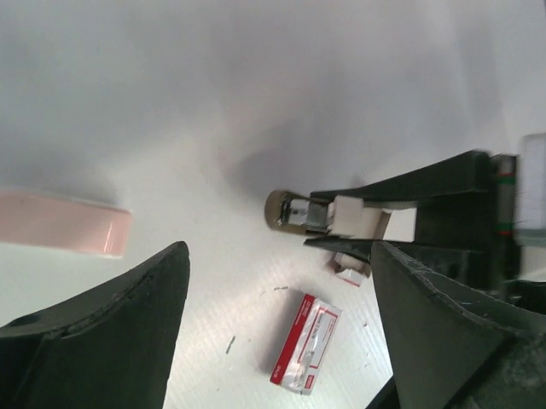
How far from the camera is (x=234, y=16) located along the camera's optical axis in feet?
0.821

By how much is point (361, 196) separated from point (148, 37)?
16.1cm

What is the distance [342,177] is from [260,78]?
4.13 inches

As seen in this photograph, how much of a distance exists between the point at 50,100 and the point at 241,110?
11.2 cm

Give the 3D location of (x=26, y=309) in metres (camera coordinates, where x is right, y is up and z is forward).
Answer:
(-0.126, -0.054, 0.190)

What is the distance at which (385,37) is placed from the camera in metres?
0.334

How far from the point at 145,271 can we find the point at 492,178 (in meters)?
0.166

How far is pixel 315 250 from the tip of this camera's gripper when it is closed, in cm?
14.8

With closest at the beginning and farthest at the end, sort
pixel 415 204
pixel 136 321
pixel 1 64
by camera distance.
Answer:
1. pixel 136 321
2. pixel 1 64
3. pixel 415 204

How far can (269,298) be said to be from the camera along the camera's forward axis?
270mm

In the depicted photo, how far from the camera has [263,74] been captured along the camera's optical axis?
0.264 meters

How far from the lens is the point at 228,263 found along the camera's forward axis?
0.252 meters

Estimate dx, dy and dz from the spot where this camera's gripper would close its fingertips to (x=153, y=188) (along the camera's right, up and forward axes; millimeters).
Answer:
(-75, 28, 74)

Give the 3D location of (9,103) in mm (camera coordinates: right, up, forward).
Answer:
(-130, 50, 185)

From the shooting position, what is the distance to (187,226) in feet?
0.773

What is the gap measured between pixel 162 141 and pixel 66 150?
0.169 ft

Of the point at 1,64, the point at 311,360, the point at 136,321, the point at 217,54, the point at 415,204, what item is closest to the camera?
the point at 136,321

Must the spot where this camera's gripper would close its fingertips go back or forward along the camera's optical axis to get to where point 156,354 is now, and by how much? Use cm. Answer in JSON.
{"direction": "back", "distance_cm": 3.8}

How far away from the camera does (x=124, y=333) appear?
0.089 meters

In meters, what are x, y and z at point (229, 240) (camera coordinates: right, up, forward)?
(-0.030, -0.025, 0.252)

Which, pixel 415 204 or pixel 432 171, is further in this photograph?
pixel 415 204

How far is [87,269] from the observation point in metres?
0.205

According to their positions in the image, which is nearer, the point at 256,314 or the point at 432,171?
the point at 432,171

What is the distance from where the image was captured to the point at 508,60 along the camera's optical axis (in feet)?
1.518

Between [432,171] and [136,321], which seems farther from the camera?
[432,171]

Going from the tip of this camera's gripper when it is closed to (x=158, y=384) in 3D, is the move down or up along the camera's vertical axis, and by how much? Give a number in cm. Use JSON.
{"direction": "down", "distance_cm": 3.7}

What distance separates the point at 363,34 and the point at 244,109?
143 millimetres
